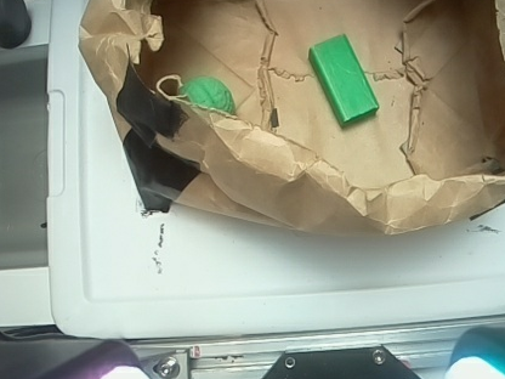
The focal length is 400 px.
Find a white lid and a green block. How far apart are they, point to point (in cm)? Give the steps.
White lid: at (318, 271), depth: about 29.0 cm
Green block: at (344, 79), depth: about 28.7 cm
Gap across the image: about 13.9 cm
Depth gap = 29.0 - 28.7 = 0.3 cm
Distance = sqrt(gap across the image^2 + depth gap^2) = sqrt(13.9^2 + 0.3^2) = 13.9 cm
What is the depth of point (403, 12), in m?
0.299
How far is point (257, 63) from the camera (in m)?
0.298
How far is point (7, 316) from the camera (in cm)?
30.6
